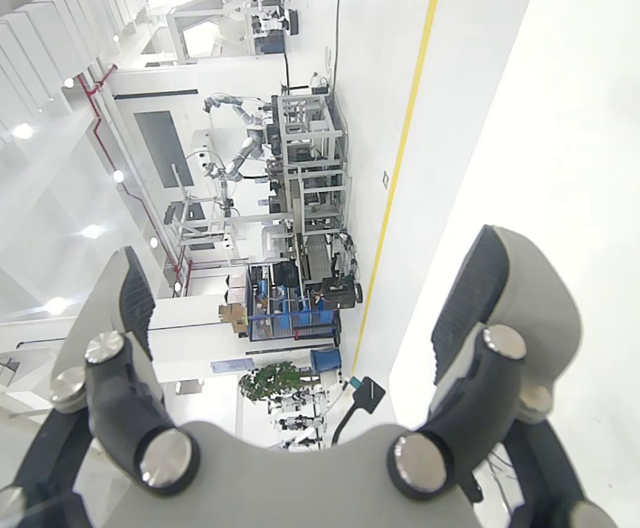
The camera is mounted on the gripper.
[request] Let me know the depth of the spot at pixel (192, 68). I need it in cm.
[reply] 536
[request] please estimate depth for the spot at pixel (389, 297)
I need it in cm.
[reply] 310
[request] Depth comparison between the spot at pixel (234, 358) and the spot at pixel (333, 227): which is farther?
[reply] spot at pixel (234, 358)
[request] The spot at pixel (192, 68) and the spot at pixel (91, 157): distance? I need it in cm.
[reply] 232
[request] What's the distance from my viewpoint to the spot at pixel (132, 71)? I need it in cm.
[reply] 520
[request] is the camera less than 200 centimetres away from the spot at pixel (91, 157)
Answer yes or no.
[reply] no
[request] What is the depth value of the spot at pixel (230, 73)? I need it in cm.
[reply] 549
